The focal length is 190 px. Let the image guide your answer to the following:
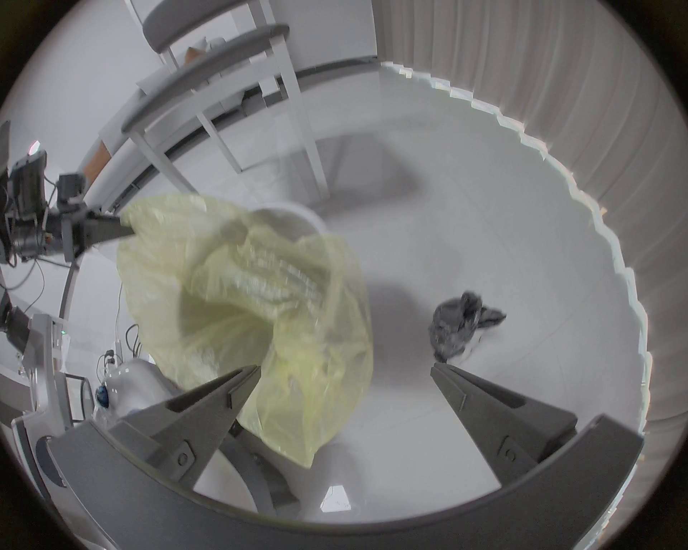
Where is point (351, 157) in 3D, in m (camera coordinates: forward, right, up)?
(0.598, 0.027, 0.426)

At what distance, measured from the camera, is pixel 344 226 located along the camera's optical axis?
0.484 m

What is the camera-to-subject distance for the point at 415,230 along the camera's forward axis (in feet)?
1.473

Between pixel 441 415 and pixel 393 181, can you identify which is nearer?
pixel 441 415

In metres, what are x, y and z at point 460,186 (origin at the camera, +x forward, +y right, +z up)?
(0.484, 0.364, 0.278)

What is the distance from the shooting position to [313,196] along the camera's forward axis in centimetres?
54.7

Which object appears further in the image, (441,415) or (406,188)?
(406,188)

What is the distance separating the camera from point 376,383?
33.6 cm

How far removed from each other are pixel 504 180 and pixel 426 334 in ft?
1.996

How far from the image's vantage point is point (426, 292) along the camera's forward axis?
38.9 centimetres

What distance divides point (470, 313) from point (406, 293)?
0.184 m

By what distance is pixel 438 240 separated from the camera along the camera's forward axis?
43.0 cm

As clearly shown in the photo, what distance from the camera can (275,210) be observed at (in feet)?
0.723

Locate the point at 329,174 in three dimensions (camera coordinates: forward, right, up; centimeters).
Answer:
(57.4, -4.6, 33.7)

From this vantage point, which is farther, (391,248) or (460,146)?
(460,146)

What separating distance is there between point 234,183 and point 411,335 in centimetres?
83.9

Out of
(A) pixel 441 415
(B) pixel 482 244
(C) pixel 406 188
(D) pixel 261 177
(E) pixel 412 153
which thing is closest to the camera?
(A) pixel 441 415

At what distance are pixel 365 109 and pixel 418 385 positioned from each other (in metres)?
1.152

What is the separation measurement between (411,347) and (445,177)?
0.518m

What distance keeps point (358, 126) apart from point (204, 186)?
2.542 feet

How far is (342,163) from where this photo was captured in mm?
590

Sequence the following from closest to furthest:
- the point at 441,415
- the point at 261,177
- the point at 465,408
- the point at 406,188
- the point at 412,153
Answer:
the point at 465,408, the point at 441,415, the point at 406,188, the point at 412,153, the point at 261,177

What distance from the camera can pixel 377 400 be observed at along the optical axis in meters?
0.322
